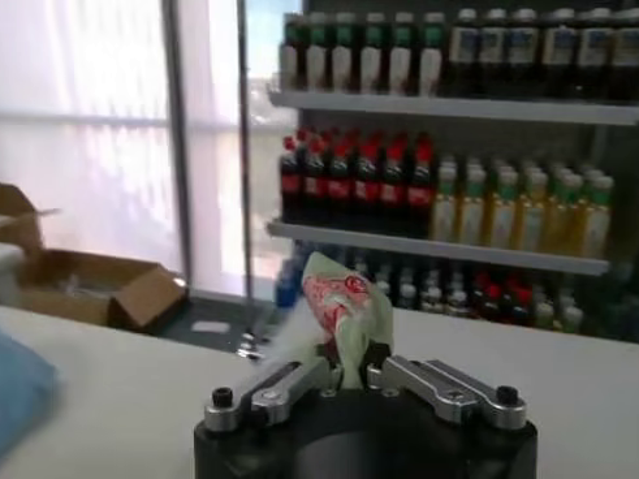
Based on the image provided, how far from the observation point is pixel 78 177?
217.7cm

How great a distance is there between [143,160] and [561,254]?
1.79 metres

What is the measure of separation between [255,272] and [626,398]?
1.56 metres

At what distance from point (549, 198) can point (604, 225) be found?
13.9 cm

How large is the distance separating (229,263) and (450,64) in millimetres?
1395

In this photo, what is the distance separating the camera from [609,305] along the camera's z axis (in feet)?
3.36

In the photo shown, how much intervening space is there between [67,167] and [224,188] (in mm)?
879

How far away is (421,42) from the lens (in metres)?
1.06

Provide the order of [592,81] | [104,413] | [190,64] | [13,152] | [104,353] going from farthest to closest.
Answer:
[13,152] → [190,64] → [592,81] → [104,353] → [104,413]

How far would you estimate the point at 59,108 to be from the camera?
82.18 inches

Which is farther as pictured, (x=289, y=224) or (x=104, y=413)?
(x=289, y=224)

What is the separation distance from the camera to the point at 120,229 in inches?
86.65

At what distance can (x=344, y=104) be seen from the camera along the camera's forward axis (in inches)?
43.53

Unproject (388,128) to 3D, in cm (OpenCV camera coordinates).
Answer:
(22.3, -35.9, 139.1)

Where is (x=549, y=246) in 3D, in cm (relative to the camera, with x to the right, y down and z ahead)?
(58.5, 1.8, 107.9)

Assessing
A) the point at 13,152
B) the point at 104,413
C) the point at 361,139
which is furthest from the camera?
the point at 13,152

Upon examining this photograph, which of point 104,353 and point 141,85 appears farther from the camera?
point 141,85

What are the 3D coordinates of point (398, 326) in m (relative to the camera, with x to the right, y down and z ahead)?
(0.113, 0.123, 0.607)

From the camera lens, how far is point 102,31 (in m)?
1.91

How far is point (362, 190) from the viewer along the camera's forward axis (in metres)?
1.15

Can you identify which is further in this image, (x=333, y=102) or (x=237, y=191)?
(x=237, y=191)

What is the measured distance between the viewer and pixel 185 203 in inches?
79.52

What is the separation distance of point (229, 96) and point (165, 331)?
1.08 metres
